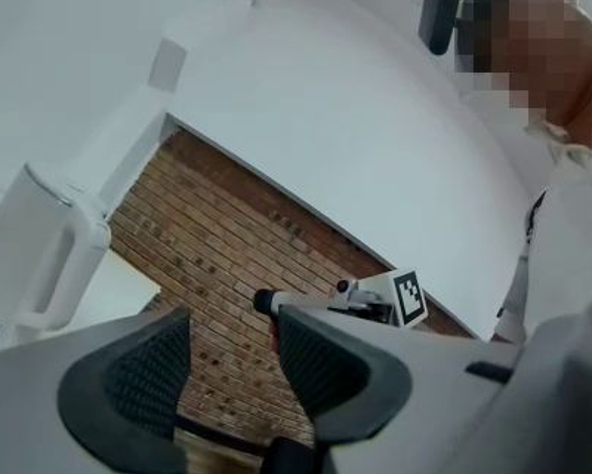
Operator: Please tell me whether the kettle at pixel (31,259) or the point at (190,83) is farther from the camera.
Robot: The point at (190,83)
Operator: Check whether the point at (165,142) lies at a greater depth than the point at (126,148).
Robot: Yes
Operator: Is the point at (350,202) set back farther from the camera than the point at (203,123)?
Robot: Yes
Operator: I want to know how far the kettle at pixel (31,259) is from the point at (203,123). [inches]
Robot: 36.9 inches
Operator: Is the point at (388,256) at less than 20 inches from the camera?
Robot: No
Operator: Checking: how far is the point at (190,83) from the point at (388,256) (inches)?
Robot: 54.0 inches
